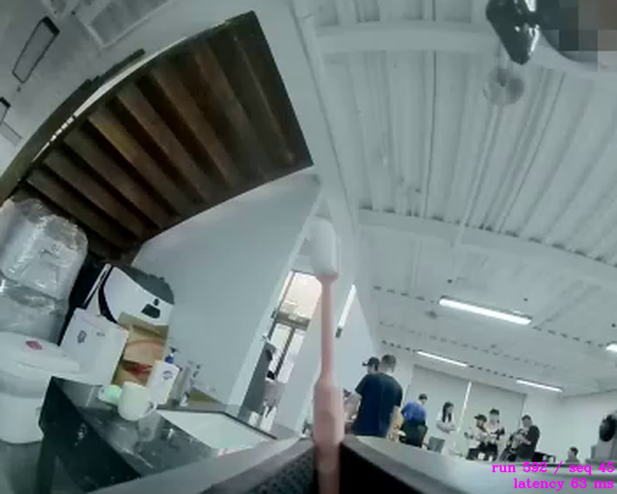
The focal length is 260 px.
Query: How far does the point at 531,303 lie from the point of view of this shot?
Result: 2.77 m
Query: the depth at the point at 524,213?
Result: 1.93 m
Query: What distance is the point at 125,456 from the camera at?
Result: 0.34 m
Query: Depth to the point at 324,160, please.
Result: 2.12 m
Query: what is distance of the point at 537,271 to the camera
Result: 2.34 m
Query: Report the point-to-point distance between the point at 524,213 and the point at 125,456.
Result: 2.80 m
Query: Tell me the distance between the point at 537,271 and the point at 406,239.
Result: 1.52 m
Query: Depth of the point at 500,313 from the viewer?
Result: 2.65 m
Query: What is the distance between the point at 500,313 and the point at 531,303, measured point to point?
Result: 0.65 m
